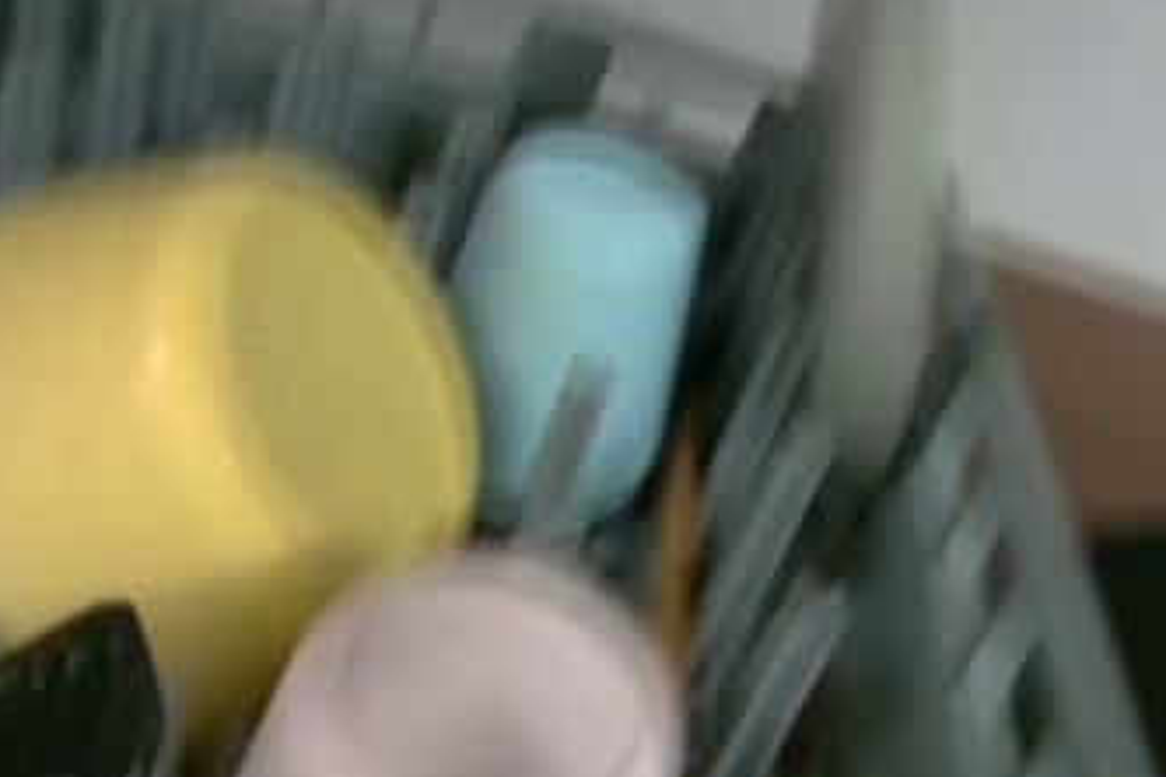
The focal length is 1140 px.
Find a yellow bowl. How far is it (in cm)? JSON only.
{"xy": [194, 407], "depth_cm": 18.8}
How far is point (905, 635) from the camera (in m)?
0.296
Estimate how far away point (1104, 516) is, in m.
0.452
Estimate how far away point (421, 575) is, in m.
0.172
